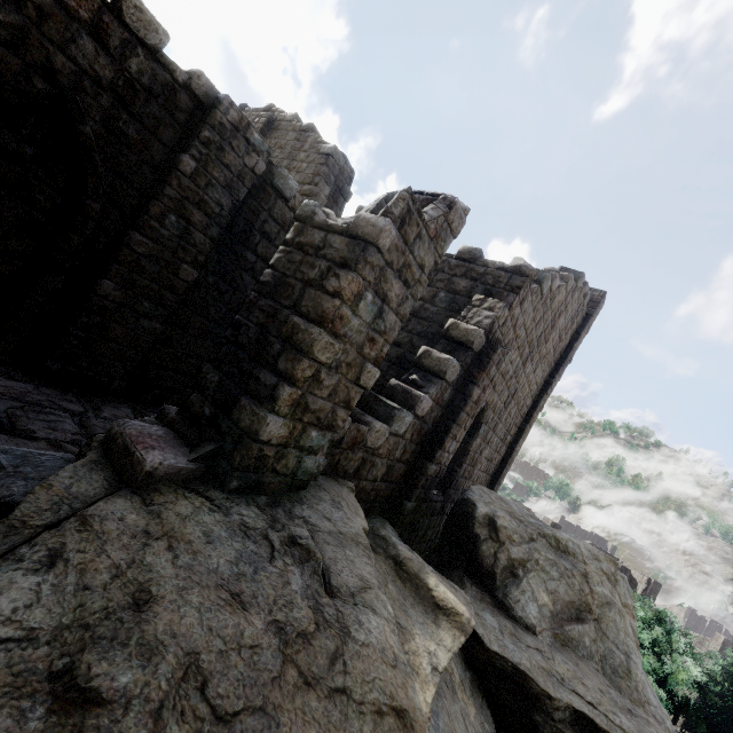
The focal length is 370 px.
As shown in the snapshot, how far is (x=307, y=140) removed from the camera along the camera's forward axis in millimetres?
15172

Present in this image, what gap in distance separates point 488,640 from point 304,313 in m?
5.79

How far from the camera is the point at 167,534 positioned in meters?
2.79

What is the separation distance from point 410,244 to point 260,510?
10.9 feet

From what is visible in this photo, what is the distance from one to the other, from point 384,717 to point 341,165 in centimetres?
1609

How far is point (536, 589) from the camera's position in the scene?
24.8ft

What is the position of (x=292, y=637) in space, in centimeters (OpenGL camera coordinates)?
(-48, -178, -240)

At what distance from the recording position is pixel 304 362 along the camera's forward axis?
3.70 metres

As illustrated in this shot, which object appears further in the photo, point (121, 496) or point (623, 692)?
point (623, 692)

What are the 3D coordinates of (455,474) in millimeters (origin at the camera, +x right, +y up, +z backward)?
(2848, -3472, -11758)

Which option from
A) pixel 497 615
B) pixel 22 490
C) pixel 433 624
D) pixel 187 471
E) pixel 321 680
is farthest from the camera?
pixel 497 615

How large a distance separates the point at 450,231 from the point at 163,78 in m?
5.67

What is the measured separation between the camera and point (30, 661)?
164cm

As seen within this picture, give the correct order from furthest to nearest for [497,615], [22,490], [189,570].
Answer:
1. [497,615]
2. [22,490]
3. [189,570]

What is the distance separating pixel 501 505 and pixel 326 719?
763cm

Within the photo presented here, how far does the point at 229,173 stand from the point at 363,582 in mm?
7474

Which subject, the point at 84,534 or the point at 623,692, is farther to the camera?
the point at 623,692

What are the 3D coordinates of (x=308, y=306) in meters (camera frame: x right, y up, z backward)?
(-0.61, 0.64, -3.89)

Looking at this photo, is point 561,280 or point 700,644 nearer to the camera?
point 561,280

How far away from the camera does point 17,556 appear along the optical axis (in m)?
2.06

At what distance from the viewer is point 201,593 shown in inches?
93.1

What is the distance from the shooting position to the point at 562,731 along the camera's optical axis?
211 inches

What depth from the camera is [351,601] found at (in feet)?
9.80
